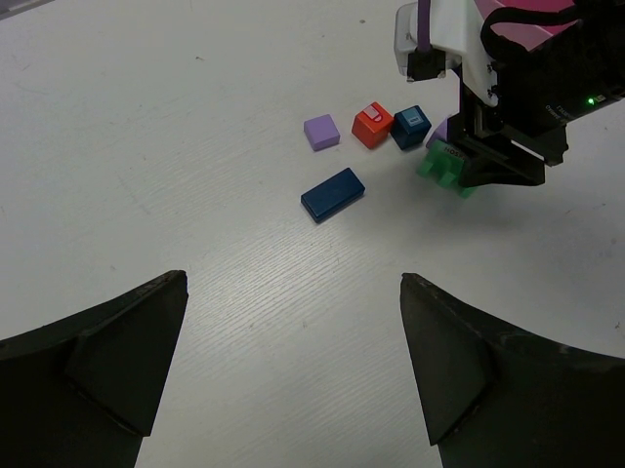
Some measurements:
1. For alignment with the dark blue flat block, what lateral step should the arm take? In millimeters, please. Tell me briefly.
31 millimetres right.
2. After a 260 millimetres push forward along its pointing axis, is the end effector still shy of the dark blue flat block? Return a boolean.
false
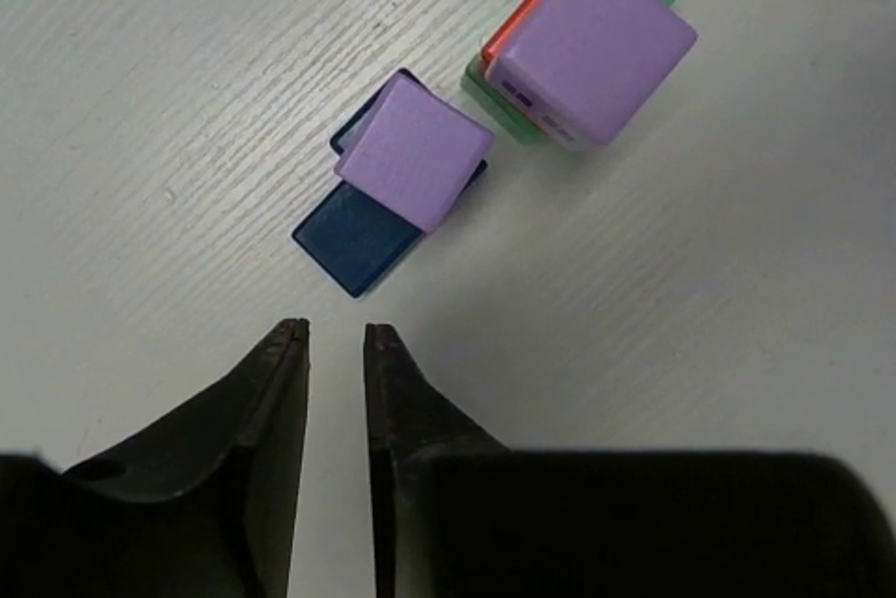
3. For alignment with the purple block seen at (589, 47), what lateral step should the arm take? In millimeters, please. Tell me briefly.
52 millimetres right.
4. After a 100 millimetres push forward along its pointing axis, is the end effector still shy of the purple block seen at (589, 47)? Return a boolean.
false
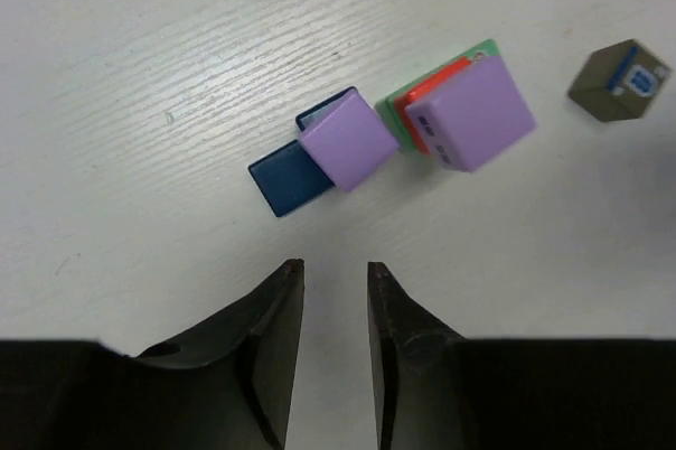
5. For alignment with the purple block seen at (349, 140), what lateral step should the arm take? In millimeters, please. Tell me briefly.
5 millimetres right.
6. After a 50 millimetres push forward along its pointing axis, is the end effector still shy of the dark grey block seen at (618, 80)? Return a boolean.
true
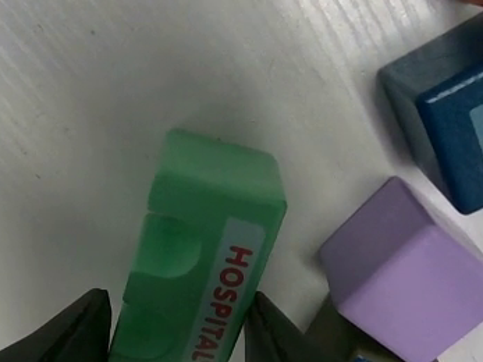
7. For alignment with the green HOSPITAL block seen at (199, 255), what lateral step should the arm take? In millimeters, please. Tell me briefly.
6 millimetres right.
